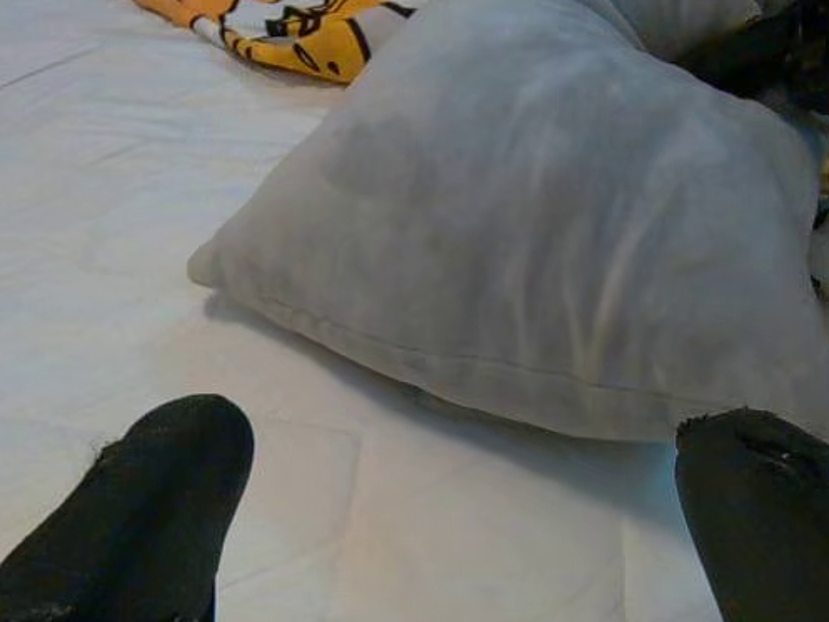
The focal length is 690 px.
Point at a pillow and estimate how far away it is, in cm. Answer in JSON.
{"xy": [552, 232], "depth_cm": 21.5}
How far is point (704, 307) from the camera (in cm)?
20.5
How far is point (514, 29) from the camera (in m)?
0.240
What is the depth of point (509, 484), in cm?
29.2
